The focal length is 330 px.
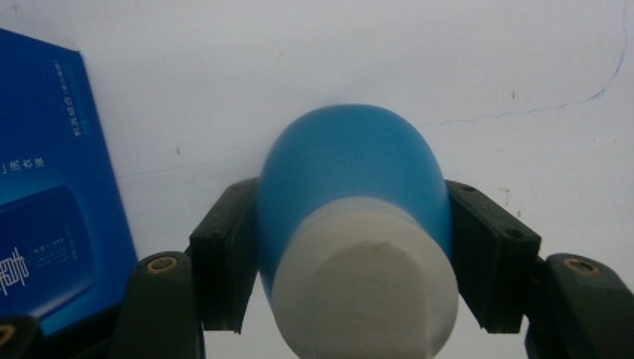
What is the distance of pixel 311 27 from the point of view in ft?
0.799

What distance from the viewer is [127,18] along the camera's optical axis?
0.243 metres

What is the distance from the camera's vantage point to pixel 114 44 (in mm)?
246

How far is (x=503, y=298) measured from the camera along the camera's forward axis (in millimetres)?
75

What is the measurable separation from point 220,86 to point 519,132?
0.788 feet

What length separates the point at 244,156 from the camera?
26.0cm

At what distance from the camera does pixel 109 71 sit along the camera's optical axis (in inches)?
9.80

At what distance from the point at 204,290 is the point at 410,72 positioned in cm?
22.8

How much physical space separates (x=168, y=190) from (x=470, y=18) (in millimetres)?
272

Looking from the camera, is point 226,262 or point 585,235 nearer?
point 226,262

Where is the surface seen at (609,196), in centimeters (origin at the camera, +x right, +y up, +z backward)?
(24.2, -1.4, -26.7)

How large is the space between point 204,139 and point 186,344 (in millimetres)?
227

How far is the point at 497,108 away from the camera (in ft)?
0.838

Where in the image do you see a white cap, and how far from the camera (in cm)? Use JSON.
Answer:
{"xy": [367, 284], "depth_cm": 6.2}

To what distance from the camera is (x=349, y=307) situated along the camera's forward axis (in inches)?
2.48

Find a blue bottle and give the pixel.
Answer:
(349, 169)

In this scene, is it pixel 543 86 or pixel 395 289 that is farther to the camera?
pixel 543 86

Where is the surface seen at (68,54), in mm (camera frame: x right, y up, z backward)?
(-177, 89, -228)

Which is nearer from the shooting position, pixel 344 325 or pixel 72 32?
pixel 344 325
